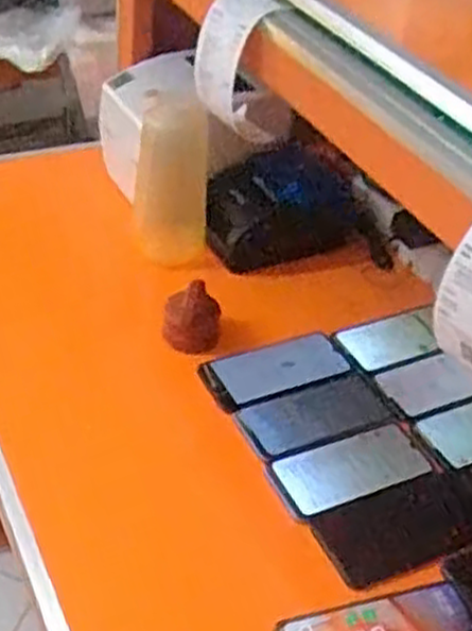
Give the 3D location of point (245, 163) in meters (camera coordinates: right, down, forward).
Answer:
(0.012, -0.191, 1.053)

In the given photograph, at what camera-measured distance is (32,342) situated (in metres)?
1.364

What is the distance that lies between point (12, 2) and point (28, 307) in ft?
2.074

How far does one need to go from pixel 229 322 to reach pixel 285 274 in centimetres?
9.5

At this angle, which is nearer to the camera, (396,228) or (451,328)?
(451,328)

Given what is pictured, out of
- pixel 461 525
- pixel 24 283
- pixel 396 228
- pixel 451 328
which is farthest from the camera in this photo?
pixel 24 283

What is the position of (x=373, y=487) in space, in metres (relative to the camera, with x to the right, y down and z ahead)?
(0.130, 0.163, 0.802)

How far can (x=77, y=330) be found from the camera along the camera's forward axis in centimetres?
134.2

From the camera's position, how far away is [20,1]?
1.583 m

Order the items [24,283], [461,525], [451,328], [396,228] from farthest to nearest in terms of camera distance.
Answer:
[24,283]
[396,228]
[461,525]
[451,328]

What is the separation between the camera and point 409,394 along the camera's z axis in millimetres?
898

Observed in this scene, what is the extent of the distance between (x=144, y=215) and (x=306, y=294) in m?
0.230

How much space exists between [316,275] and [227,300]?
0.388 feet

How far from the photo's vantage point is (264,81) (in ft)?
3.002

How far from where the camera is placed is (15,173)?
1.217 meters

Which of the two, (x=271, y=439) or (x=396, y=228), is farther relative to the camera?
(x=396, y=228)

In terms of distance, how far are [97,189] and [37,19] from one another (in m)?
0.562

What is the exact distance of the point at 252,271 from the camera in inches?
42.51

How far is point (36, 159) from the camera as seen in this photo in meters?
1.206

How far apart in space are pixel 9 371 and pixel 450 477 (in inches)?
31.85

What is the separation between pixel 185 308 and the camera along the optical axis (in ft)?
3.020

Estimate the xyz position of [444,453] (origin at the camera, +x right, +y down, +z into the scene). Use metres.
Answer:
(0.207, 0.137, 0.843)
